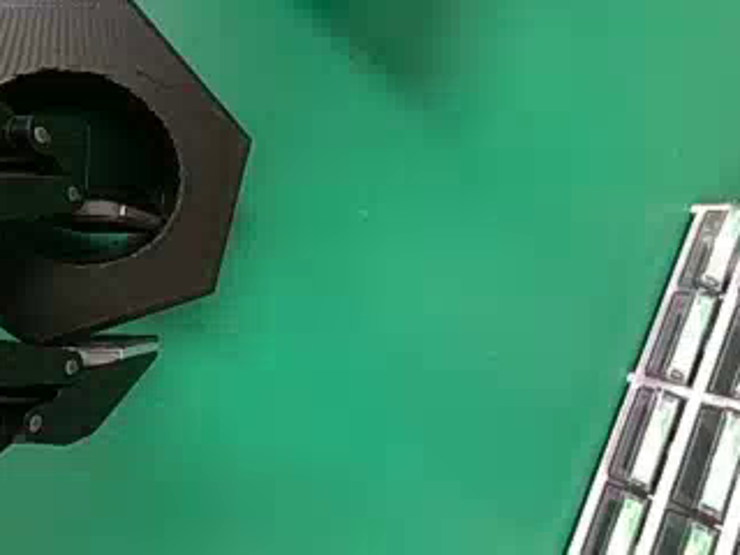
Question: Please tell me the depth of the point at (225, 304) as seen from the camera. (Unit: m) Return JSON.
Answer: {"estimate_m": 0.196}

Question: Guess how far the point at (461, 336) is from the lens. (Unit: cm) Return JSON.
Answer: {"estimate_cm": 27.3}

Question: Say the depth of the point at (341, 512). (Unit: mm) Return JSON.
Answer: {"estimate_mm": 239}

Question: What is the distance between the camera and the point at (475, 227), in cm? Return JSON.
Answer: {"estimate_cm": 26.9}

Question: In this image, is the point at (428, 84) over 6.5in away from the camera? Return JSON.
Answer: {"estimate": true}

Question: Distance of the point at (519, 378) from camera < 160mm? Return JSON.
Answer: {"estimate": false}

